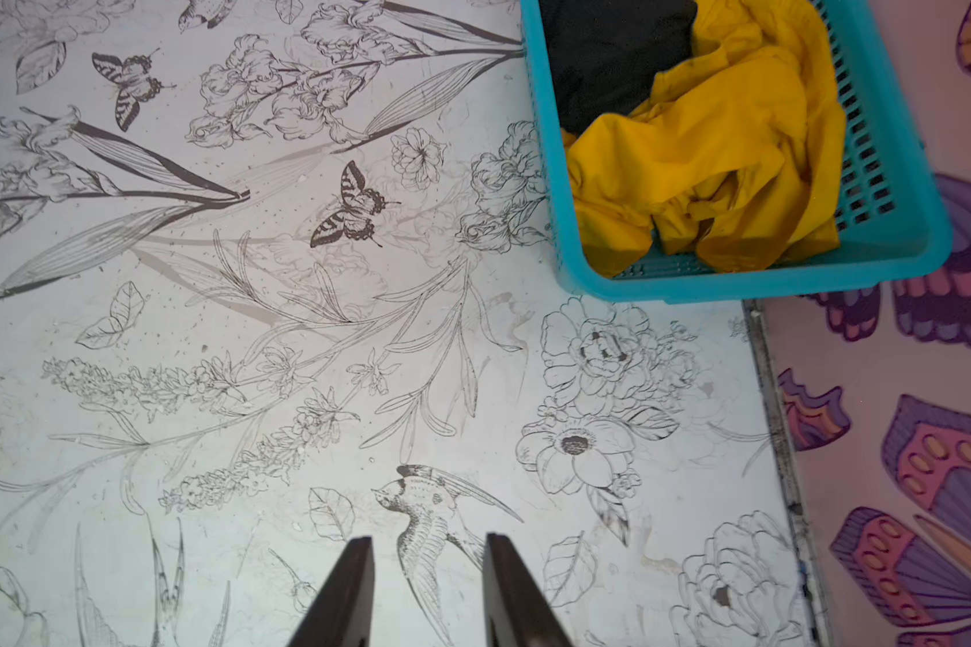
- If I'm the end effector, what's the offset to the teal basket at 723,283 from my fingertips? [cm] Roughly is fine.
- 19 centimetres right / 1 centimetre up / 18 centimetres forward
- teleop check: sideways distance from claw to the mustard-yellow t-shirt at 709,151? [cm] Roughly is fine.
- 19 centimetres right
- in gripper-cam coordinates, is the mustard-yellow t-shirt at 709,151 an up move or a down move?
- Up
- How far do the fingertips need to slide left or right to match up with the black t-shirt at 608,53? [cm] Roughly is fine.
- 14 centimetres right
- How far must the end effector move forward until its tips are level with the black t-shirt at 608,53? [cm] Roughly is fine.
- ~31 centimetres
